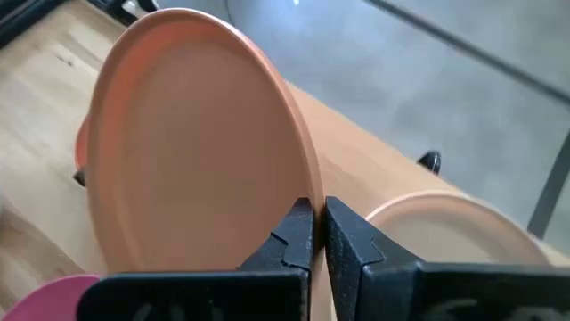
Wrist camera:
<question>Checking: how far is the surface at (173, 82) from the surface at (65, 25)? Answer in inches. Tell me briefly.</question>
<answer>approx 20.5 in</answer>
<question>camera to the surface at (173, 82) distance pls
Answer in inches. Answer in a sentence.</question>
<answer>It's about 6.6 in away.</answer>
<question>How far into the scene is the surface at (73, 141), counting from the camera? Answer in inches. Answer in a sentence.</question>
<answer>The surface at (73, 141) sits about 17.3 in away.</answer>
